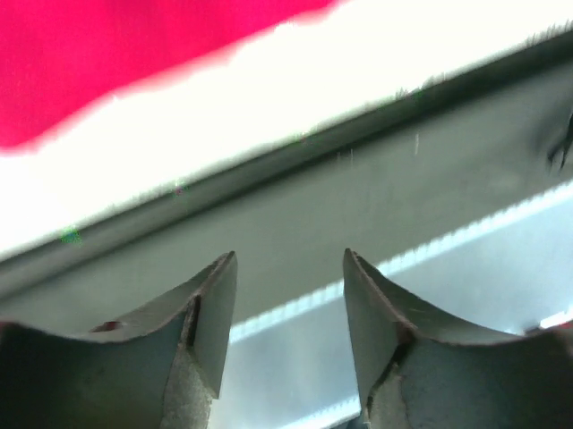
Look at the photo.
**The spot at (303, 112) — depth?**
15.2cm

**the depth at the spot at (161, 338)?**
6.5cm

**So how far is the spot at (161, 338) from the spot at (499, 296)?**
45.7cm

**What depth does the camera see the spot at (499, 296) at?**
42.2cm

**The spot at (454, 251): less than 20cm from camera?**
no

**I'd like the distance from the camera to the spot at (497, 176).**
23.1cm

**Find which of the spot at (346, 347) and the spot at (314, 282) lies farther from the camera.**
the spot at (346, 347)

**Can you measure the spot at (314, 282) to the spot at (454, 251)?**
12.7cm

